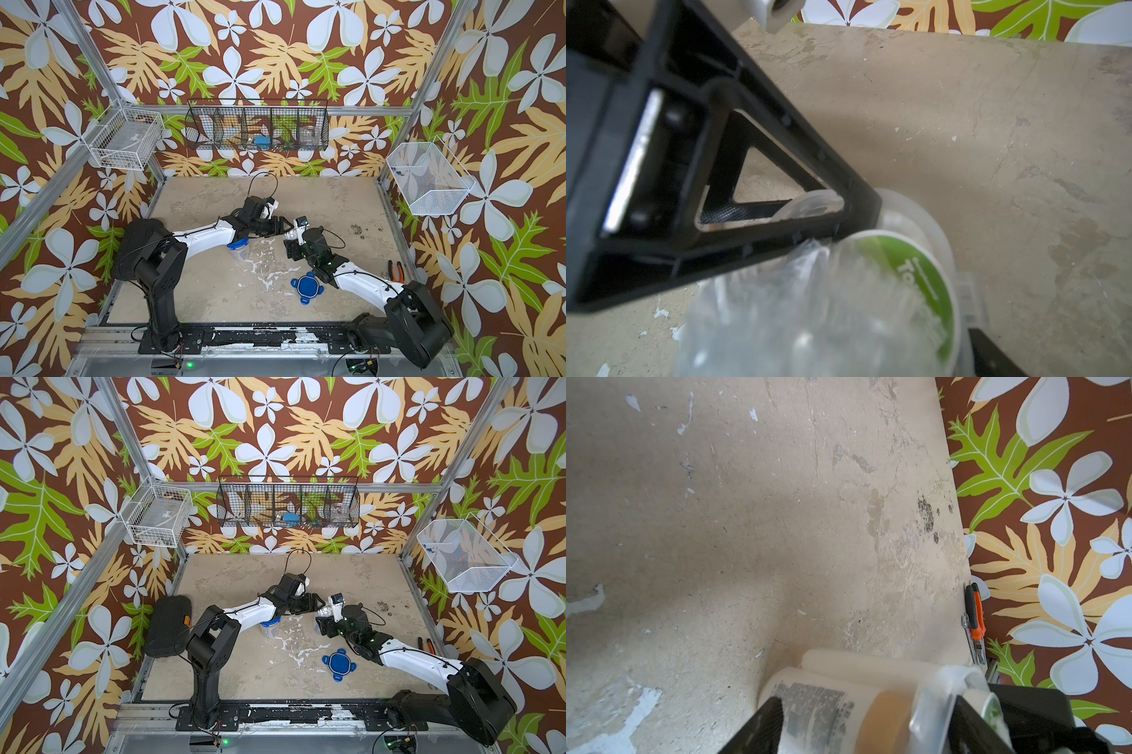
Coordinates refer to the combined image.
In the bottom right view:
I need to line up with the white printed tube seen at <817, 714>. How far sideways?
Something like 3 centimeters left.
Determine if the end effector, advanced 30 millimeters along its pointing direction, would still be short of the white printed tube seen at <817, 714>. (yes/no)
No.
